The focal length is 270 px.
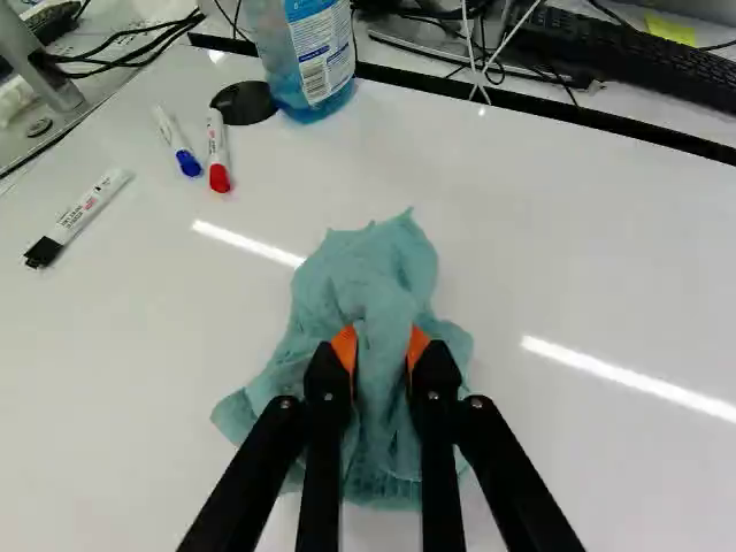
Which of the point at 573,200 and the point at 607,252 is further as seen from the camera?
the point at 573,200

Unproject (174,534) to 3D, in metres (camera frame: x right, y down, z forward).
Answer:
(-0.124, 0.150, 0.161)

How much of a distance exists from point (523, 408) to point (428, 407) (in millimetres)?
119

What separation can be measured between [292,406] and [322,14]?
1.101ft

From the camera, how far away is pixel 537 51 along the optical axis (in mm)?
349

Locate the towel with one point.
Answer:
(380, 270)

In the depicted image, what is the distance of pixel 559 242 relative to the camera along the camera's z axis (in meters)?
0.252

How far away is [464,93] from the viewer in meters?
0.357

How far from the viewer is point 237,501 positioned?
86 mm

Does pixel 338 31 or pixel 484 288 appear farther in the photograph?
pixel 338 31

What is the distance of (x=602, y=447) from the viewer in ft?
0.595

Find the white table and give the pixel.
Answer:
(542, 470)

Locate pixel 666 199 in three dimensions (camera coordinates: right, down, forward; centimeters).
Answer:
(29.4, -8.9, 27.3)

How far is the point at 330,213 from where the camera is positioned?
0.268 m

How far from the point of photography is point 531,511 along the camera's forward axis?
8.3 cm

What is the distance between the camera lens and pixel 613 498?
16.9 cm

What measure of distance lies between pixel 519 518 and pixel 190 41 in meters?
0.660

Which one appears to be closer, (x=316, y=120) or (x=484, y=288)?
(x=484, y=288)

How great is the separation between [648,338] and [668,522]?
4.84 inches

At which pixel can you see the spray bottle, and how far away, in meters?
(313, 58), 0.273 meters
